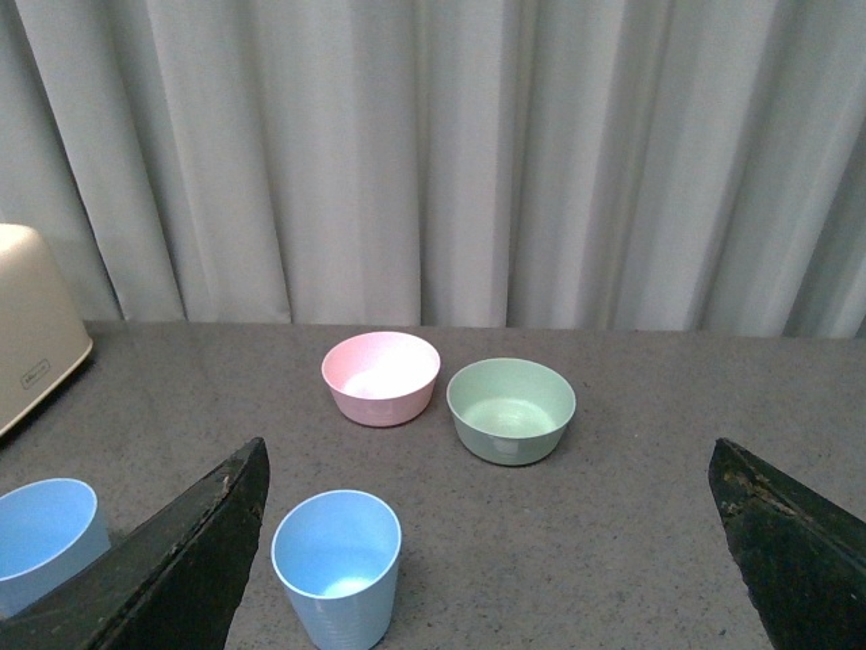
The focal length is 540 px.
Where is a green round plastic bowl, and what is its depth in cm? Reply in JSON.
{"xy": [512, 406], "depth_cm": 54.9}
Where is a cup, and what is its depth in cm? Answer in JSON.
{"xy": [334, 547], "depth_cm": 37.0}
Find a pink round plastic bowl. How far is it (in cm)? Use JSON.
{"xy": [380, 373], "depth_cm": 60.1}
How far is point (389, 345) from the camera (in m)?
0.603
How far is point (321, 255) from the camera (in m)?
0.671
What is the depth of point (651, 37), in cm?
56.1
